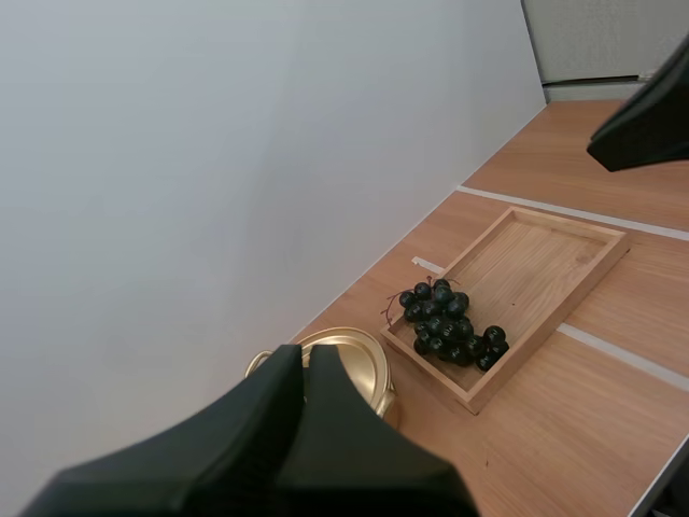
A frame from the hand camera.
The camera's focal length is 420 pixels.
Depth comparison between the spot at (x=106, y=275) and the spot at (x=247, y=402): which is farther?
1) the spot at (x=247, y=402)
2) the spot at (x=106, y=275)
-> 2)
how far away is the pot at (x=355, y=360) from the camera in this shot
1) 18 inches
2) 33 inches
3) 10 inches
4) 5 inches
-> 1)
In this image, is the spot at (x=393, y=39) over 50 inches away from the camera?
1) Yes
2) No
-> 2)
